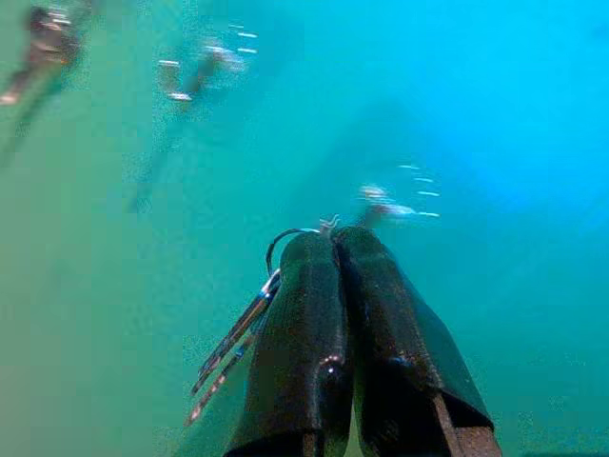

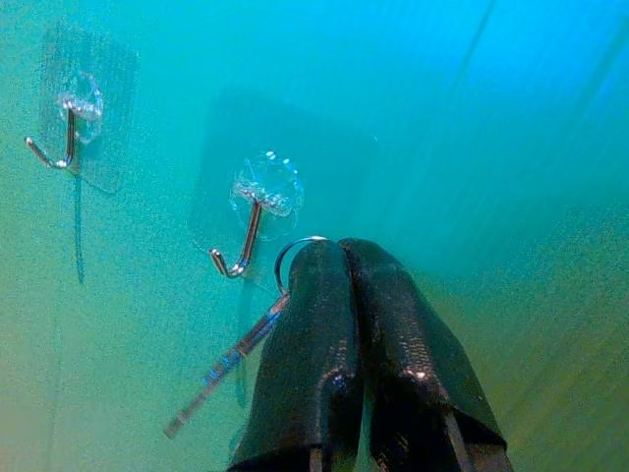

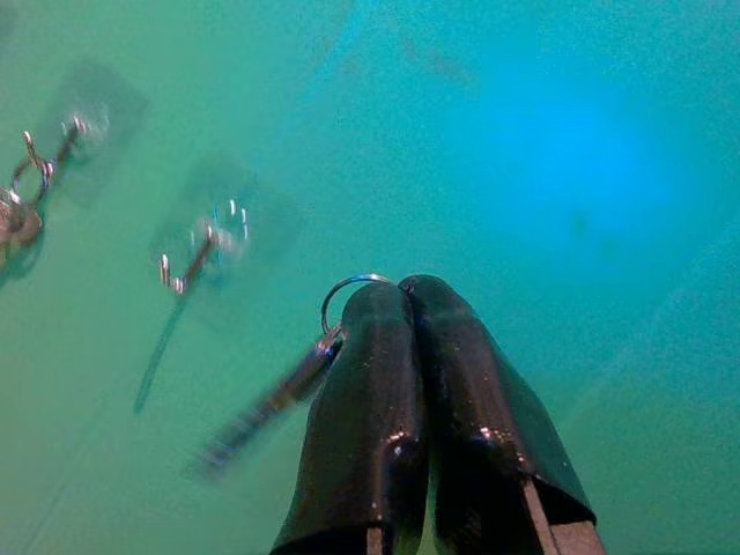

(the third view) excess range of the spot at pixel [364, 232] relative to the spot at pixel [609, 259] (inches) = 1
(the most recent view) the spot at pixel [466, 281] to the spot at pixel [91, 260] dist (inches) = 6
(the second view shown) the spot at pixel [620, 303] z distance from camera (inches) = 3
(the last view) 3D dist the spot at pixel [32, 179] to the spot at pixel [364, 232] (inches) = 6
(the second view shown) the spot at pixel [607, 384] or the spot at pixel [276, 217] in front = spot at pixel [607, 384]
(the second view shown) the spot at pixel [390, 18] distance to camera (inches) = 4
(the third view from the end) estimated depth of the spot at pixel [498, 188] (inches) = 4
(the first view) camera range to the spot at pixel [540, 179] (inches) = 4
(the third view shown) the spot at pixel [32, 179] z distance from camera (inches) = 8
